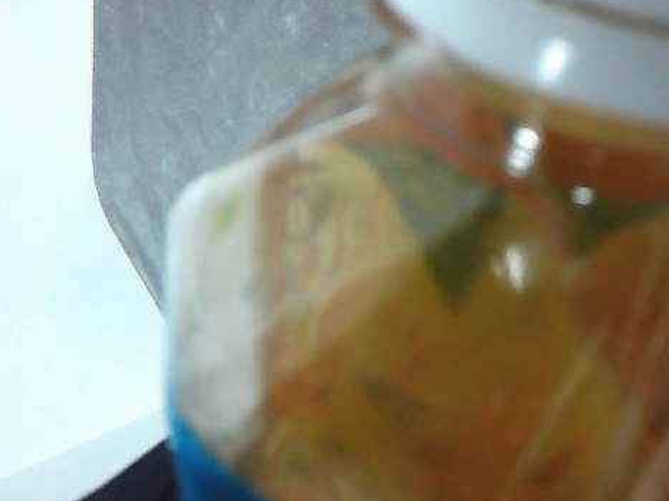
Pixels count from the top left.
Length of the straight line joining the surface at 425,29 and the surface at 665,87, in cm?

Straight line: 8.3 cm.

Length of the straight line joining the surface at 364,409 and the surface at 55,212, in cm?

Straight line: 75.7 cm.

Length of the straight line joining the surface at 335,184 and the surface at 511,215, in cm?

Straight line: 5.5 cm.

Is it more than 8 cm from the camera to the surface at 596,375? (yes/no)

yes

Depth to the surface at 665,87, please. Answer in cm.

Close to 18.2 cm.

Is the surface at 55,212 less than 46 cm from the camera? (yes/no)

no

